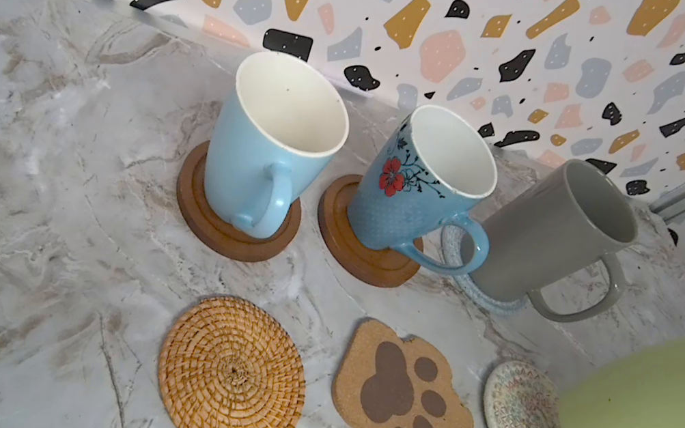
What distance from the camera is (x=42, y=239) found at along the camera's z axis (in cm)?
27.3

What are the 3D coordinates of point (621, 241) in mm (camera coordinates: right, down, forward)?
(221, 25, 440)

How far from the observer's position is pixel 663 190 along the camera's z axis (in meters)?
0.85

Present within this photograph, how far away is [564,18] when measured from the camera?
0.57 meters

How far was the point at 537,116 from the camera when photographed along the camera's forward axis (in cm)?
68.3

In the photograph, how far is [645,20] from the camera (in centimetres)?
59.5

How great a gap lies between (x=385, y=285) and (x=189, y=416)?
210 mm

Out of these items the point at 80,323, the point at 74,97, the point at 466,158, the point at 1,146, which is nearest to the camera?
the point at 80,323

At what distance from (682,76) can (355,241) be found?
1.586ft

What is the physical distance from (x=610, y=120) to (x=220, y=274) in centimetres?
58.8

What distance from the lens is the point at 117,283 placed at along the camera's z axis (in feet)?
0.94

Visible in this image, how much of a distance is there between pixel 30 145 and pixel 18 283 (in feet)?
0.34

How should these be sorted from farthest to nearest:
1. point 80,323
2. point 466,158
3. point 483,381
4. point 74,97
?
point 483,381
point 466,158
point 74,97
point 80,323

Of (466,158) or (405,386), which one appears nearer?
(405,386)

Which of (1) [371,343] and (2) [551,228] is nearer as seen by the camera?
(1) [371,343]

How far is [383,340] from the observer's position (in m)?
0.39

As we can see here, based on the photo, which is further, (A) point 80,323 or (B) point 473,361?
(B) point 473,361

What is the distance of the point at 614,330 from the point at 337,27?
44.4 centimetres

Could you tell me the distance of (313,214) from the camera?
1.394ft

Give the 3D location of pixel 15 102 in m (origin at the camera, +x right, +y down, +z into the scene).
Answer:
(-0.247, -0.080, 0.311)

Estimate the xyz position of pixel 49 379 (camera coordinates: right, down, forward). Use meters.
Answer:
(-0.172, 0.092, 0.235)

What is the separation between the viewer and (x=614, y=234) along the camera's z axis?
452 millimetres

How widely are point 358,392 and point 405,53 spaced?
1.229 ft
